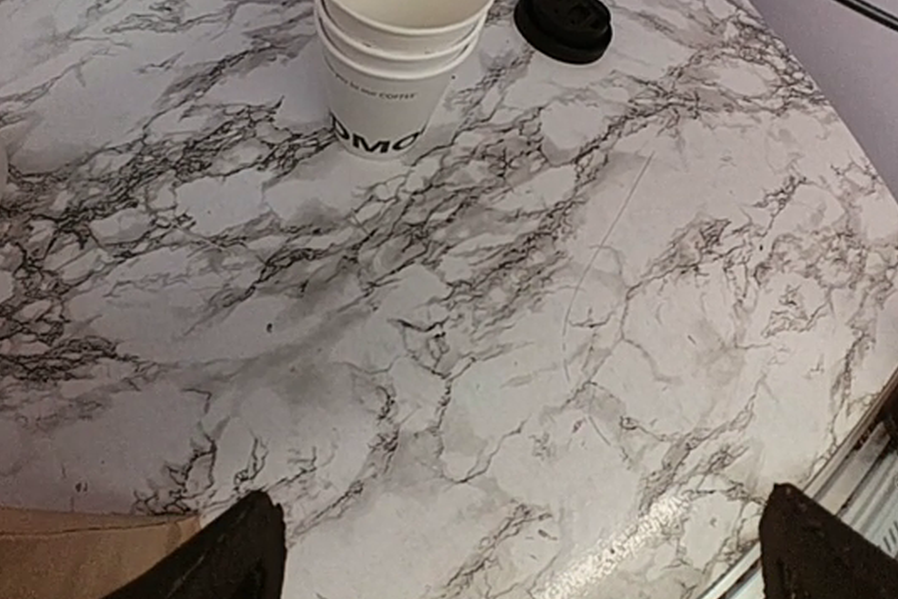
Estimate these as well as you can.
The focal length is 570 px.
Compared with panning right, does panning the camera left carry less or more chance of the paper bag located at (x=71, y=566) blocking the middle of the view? more
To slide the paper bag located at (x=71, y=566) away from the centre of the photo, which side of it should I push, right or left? right
